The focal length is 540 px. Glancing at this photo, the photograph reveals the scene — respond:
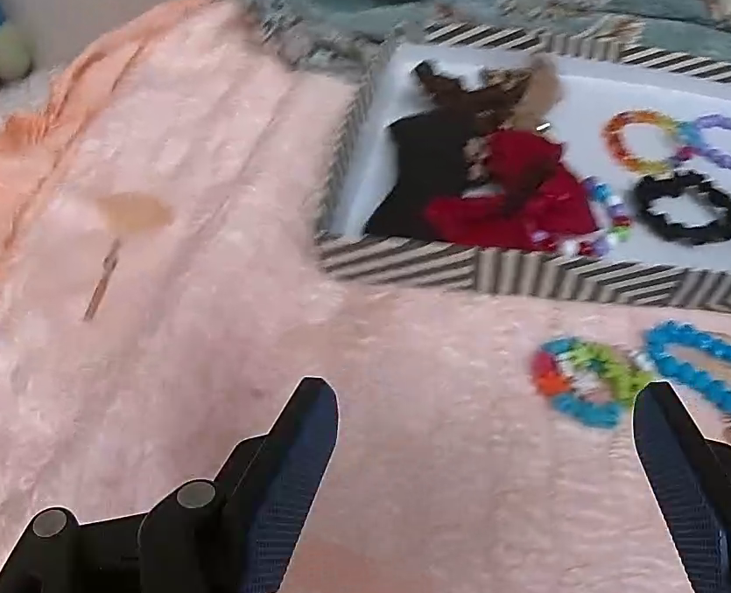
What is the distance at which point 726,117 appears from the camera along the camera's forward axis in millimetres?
329

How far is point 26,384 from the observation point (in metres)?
0.261

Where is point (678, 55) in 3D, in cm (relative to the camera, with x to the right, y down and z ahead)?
(23.8, -19.0, 33.8)

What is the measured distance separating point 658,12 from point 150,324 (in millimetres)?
471

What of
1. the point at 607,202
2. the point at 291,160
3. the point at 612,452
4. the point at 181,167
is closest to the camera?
the point at 612,452

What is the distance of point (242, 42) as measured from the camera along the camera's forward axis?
0.445 metres

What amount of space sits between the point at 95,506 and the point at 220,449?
6.4cm

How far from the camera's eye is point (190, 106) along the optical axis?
40.2 cm

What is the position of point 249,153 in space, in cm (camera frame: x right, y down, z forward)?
(-8.3, -9.6, 36.0)

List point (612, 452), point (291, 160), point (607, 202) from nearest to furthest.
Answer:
1. point (612, 452)
2. point (607, 202)
3. point (291, 160)

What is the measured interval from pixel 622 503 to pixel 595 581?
0.037 meters

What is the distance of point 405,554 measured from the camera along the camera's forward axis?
0.198 m

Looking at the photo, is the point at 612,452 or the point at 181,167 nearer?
the point at 612,452

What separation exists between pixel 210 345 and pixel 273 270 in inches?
2.25

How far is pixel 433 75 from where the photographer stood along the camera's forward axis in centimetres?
33.6

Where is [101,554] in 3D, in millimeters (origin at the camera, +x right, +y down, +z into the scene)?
(-44, 41, 73)

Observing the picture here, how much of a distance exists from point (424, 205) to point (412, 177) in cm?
2.1

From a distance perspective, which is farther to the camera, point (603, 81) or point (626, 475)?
point (603, 81)

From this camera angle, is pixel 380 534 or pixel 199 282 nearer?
pixel 380 534

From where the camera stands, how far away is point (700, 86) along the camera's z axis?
0.351m

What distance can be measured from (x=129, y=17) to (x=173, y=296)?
18.69 inches

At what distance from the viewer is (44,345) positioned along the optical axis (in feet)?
0.907

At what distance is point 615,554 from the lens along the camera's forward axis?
0.184 m
